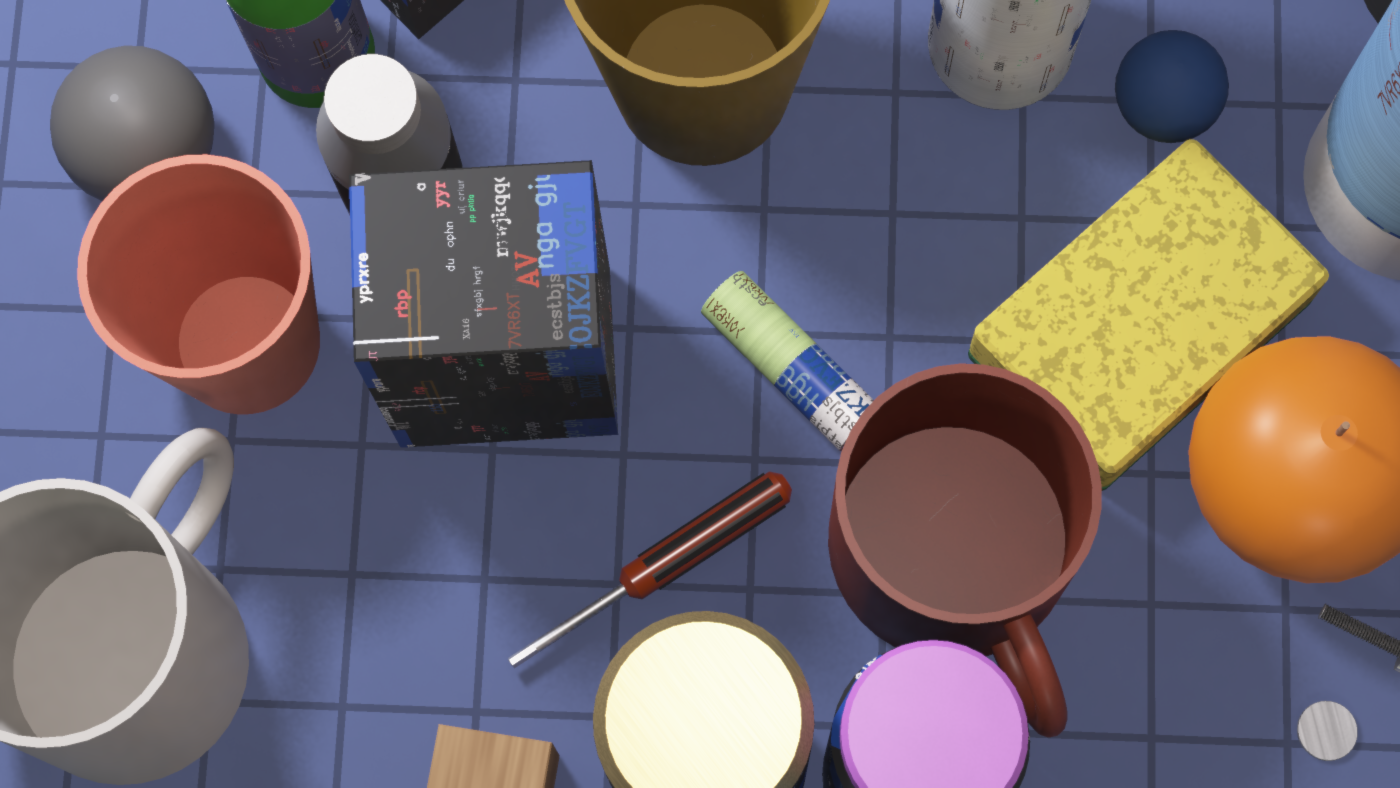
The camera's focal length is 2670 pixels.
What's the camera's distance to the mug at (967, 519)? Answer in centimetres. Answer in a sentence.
The distance from the camera to the mug at (967, 519) is 92.5 centimetres.
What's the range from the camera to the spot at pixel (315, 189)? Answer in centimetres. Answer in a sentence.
The spot at pixel (315, 189) lies at roughly 96.3 centimetres from the camera.
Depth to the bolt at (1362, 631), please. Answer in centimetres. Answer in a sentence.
The camera is separated from the bolt at (1362, 631) by 90.8 centimetres.
